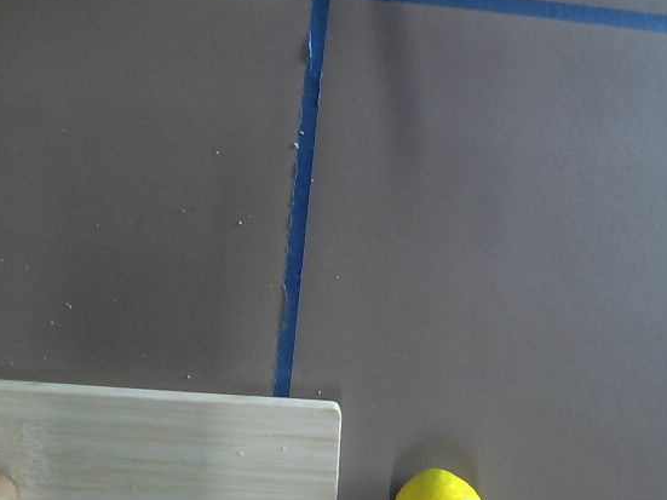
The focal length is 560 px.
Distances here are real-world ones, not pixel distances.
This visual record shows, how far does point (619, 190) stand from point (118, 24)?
0.303 metres

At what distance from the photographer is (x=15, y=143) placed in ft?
1.031

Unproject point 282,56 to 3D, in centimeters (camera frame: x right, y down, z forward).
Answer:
(-2.9, -11.0, 31.7)

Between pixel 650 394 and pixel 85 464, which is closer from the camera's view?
pixel 85 464

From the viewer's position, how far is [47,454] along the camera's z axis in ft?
0.998

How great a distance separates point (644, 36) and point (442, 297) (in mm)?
190

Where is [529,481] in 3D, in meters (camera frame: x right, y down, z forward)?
(0.115, 0.135, 0.328)

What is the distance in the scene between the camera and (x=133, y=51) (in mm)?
315

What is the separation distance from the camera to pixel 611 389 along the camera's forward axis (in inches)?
12.98

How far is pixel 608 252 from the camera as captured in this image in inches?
12.90

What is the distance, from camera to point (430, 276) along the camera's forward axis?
12.75 inches

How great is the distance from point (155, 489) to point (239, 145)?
0.198m

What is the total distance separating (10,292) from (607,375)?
0.349 m

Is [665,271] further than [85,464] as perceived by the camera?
Yes

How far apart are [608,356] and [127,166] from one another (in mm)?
299

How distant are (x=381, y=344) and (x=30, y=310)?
202mm

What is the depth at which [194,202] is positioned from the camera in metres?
0.318

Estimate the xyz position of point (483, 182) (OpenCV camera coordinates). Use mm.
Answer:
(86, -39, 323)

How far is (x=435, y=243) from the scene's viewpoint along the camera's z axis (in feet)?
1.061

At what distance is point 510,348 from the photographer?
0.327 meters
